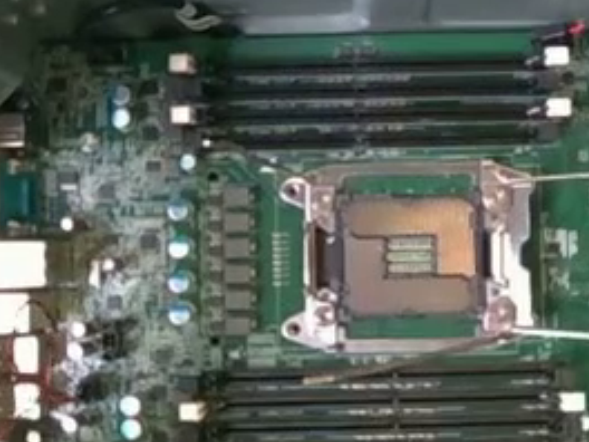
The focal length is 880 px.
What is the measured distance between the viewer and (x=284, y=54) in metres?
0.361

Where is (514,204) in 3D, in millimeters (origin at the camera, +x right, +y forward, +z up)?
(87, 342, 7)

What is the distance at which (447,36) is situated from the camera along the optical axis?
35.2 cm

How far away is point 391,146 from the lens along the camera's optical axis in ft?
1.166

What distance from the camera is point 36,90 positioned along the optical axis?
1.220 ft

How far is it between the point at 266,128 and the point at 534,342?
13.9 centimetres

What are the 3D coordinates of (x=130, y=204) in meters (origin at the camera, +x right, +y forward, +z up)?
(-0.066, 0.367, 0.007)

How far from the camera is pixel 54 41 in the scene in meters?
0.365

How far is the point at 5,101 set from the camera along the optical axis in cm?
32.3

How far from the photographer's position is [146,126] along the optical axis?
36.7 cm

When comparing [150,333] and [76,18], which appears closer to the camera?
[76,18]

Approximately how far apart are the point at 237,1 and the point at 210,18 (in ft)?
0.093

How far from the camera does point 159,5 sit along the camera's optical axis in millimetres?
319

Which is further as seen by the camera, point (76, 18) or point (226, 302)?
point (226, 302)

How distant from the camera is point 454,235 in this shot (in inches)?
13.84

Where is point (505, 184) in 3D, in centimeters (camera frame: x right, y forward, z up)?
(8.5, 34.6, 1.5)

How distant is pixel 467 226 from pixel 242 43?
0.388 feet

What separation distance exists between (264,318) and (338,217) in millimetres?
51

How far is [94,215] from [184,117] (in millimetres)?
59

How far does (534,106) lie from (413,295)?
0.297 ft
